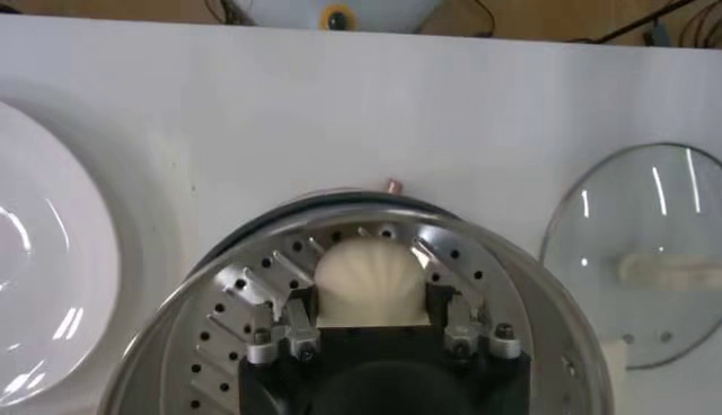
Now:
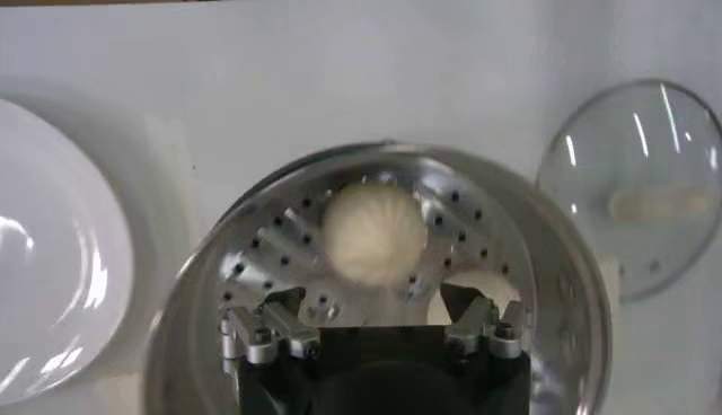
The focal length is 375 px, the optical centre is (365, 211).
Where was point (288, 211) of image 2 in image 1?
[276, 252]
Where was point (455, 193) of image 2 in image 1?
[455, 252]
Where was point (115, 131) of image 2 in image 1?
[118, 144]
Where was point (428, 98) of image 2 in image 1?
[440, 140]
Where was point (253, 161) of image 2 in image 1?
[254, 187]
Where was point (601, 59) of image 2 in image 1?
[624, 116]
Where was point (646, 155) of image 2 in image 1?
[665, 218]
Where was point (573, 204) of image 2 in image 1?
[584, 259]
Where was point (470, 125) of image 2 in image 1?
[482, 172]
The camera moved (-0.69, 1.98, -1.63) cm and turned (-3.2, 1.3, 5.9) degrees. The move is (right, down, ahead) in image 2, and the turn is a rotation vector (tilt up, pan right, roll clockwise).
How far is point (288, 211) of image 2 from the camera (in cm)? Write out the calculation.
In image 1: (276, 252)
Lens distortion: small
Corrected for the turn = (276, 252) rotated by (3.2, -1.3, -5.9) degrees = (271, 240)
Parallax in y = 240 - 211 = 29 px
Pixels from centre = 240 - 211 = 29 px
Depth = (focal length · move down - pixels from centre · move ahead) / parallax = (375 · 1.98 - 29 · (-1.63)) / 29 = (742.5 - (-47.27)) / 29 = 789.77 / 29 = 27.2 cm
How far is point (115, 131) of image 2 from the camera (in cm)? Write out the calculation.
In image 1: (118, 144)
Lens distortion: small
Corrected for the turn = (118, 144) rotated by (3.2, -1.3, -5.9) degrees = (96, 148)
Parallax in x = 96 - 115 = -19 px
Pixels from centre = 96 - 365 = -269 px
Depth = (focal length · move right - pixels from centre · move ahead) / parallax = (375 · (-0.69) - (-269) · (-1.63)) / (-19) = (-258.75 - 438.47) / (-19) = -697.22 / (-19) = 36.7 cm
